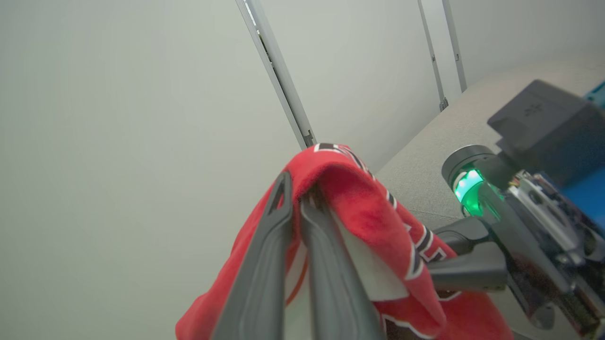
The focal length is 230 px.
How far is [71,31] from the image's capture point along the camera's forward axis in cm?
43.6

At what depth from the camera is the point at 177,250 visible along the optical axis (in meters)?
0.566

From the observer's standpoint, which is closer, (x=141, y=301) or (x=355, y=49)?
(x=141, y=301)

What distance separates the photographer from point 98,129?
18.51 inches

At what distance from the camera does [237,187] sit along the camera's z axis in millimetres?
660

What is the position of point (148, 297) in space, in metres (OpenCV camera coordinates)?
(-0.364, 0.320, 0.527)

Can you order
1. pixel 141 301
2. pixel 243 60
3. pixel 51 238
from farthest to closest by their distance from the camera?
pixel 243 60
pixel 141 301
pixel 51 238

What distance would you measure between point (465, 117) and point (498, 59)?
65.9 centimetres

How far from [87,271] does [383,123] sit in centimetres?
111.1

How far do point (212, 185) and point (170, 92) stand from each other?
25.3 centimetres

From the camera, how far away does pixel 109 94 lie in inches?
18.90

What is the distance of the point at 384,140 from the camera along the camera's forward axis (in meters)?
1.093

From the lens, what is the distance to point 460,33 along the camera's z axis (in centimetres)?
114.9

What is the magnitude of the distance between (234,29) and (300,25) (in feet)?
0.799

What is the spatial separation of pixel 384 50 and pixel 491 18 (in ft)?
1.647

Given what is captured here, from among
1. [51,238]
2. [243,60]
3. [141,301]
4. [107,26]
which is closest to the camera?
[51,238]

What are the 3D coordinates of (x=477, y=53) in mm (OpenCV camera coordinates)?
(879, -552, 1135)

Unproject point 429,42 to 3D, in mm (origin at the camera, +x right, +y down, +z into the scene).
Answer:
(716, -679, 1288)

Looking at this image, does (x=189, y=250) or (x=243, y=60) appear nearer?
(x=189, y=250)

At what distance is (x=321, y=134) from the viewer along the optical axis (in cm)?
85.2

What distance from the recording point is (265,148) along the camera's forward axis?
71.4 centimetres

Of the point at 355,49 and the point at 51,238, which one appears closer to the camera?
the point at 51,238

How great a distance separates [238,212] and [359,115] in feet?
2.070
